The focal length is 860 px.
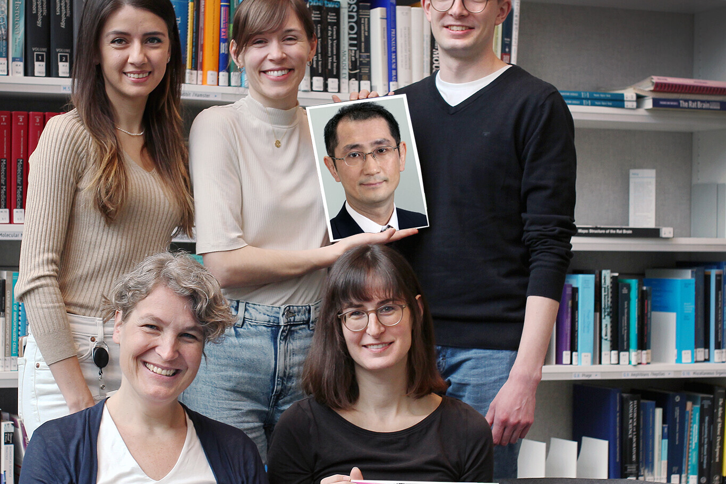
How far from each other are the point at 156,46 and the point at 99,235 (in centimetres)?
40

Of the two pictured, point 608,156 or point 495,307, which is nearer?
point 495,307

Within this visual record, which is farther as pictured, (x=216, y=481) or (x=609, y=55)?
(x=609, y=55)

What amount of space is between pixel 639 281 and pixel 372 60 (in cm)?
125

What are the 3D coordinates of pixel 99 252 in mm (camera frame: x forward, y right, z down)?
(1666, -520, 21)

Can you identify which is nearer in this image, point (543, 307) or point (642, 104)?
point (543, 307)

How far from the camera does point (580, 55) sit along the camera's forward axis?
3429 mm

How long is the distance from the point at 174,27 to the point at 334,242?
56 centimetres

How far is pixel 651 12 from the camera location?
351cm

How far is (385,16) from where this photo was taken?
2.77 metres

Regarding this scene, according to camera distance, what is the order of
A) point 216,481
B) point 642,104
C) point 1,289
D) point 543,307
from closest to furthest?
point 216,481 < point 543,307 < point 1,289 < point 642,104

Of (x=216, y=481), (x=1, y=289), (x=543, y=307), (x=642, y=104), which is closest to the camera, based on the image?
(x=216, y=481)

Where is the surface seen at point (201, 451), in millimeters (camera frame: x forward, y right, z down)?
(1494, -286, 373)

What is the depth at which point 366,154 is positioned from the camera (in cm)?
186

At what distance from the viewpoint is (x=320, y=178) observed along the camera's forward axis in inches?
71.9

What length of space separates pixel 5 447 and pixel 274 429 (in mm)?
1204

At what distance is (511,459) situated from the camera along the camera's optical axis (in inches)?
76.3

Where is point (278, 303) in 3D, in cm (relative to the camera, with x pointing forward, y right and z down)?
(175, -17, 13)

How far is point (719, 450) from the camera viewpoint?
3201mm

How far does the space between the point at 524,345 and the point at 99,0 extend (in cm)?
110

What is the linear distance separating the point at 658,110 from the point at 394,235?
1.64 metres

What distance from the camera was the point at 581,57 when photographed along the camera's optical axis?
3.43 metres

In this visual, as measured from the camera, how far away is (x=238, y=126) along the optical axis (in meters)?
1.78
